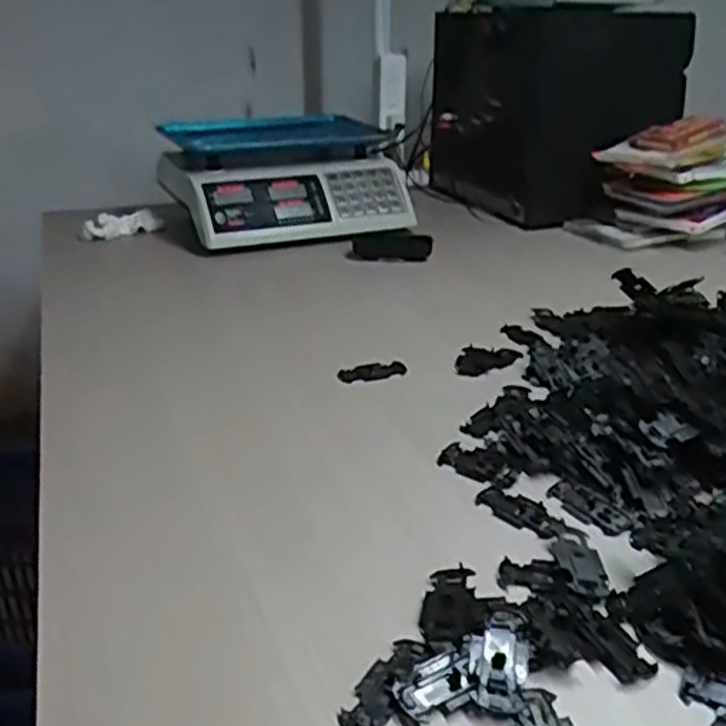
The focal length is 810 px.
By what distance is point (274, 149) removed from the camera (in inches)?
47.00

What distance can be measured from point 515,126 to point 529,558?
90.1cm

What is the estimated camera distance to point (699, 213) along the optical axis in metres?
1.149

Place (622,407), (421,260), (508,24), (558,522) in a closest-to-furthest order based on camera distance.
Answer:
(558,522)
(622,407)
(421,260)
(508,24)

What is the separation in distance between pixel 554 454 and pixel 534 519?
0.241 ft

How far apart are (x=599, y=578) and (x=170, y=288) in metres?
0.875

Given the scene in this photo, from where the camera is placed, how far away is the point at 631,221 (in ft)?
3.976

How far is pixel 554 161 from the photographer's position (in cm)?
124.6

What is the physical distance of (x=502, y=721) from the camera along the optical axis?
1.295 feet

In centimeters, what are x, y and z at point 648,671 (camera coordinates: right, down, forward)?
(15.2, 16.4, 42.7)

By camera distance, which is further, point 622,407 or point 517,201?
point 517,201

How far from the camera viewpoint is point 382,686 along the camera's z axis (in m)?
0.414

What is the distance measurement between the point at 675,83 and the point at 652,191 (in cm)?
23.6

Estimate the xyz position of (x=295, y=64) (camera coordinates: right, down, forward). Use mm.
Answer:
(-157, -696, 1891)

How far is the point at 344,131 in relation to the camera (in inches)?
51.11

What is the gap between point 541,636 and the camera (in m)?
0.440

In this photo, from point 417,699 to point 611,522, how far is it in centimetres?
21.1

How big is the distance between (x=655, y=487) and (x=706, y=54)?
1.920 metres

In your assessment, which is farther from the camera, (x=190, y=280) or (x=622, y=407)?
(x=190, y=280)

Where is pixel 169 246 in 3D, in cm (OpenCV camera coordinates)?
(-29.7, -17.9, 123.7)

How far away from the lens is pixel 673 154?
3.590ft

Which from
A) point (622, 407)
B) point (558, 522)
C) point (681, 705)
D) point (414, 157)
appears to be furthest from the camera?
point (414, 157)
